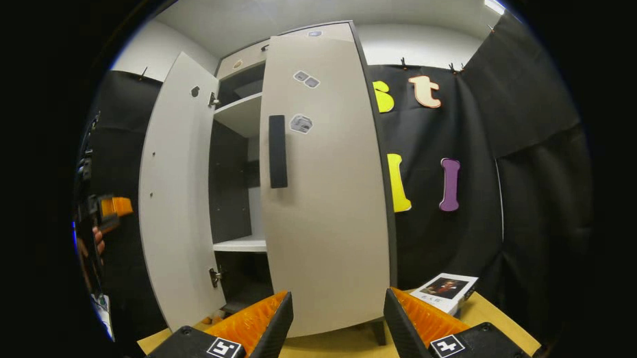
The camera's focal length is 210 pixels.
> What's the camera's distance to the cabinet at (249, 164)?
Approx. 85.0 centimetres
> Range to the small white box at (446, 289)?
Approx. 37.6 centimetres
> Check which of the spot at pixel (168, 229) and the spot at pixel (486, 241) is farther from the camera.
The spot at pixel (486, 241)
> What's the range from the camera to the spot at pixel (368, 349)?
Approx. 28.2 centimetres
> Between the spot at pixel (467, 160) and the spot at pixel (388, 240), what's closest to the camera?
The spot at pixel (388, 240)
